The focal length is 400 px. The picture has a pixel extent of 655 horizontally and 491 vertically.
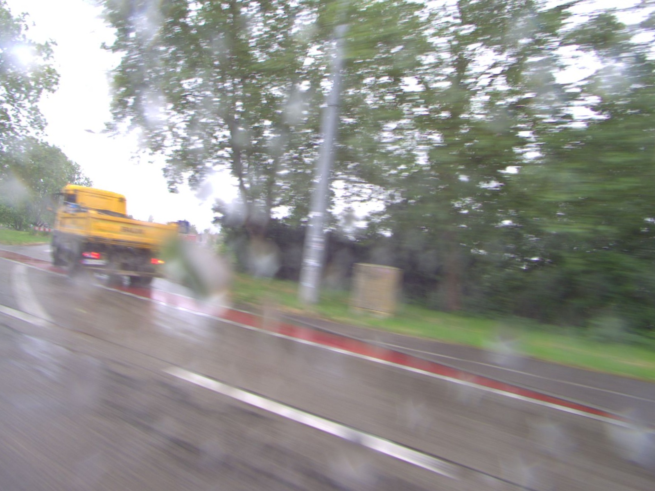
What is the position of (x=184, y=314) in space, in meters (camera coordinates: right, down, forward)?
(-3.17, 1.47, 8.71)

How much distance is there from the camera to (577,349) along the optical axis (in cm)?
987

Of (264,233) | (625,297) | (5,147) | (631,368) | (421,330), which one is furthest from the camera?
(5,147)

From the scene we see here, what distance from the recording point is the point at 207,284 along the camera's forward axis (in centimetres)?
1437

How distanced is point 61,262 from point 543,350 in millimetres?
14933

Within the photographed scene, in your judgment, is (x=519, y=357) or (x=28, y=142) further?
(x=28, y=142)

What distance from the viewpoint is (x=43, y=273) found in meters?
12.2

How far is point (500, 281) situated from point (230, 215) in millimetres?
15428

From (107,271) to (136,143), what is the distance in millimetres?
15591

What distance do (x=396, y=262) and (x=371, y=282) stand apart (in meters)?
7.39

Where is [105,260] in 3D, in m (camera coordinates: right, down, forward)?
(-6.39, 0.42, 11.24)

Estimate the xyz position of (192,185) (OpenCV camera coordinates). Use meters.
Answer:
(-7.06, -3.00, 20.71)

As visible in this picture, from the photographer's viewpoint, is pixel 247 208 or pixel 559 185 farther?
pixel 247 208

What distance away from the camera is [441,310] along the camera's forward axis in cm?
1531

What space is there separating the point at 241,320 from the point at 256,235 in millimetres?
13503

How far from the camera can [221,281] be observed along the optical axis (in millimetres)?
15133

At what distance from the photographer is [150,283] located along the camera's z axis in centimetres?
1212

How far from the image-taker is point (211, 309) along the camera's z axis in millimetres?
10004

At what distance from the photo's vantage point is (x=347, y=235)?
79.0 ft

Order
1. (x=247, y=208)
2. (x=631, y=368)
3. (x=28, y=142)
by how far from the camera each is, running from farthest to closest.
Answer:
(x=28, y=142) > (x=247, y=208) > (x=631, y=368)

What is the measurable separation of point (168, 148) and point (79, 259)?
53.6 ft

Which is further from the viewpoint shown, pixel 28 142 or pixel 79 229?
pixel 28 142

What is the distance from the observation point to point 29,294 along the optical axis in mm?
8175
